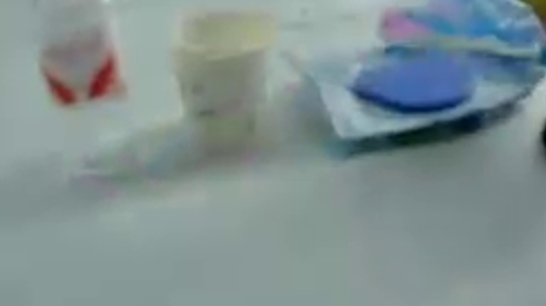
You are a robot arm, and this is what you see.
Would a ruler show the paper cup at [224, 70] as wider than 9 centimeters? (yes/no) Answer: no
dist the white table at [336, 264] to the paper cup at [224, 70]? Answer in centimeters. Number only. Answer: 13.2
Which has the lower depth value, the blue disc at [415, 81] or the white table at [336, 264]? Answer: white table
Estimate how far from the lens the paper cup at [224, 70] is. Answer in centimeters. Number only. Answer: 28.1
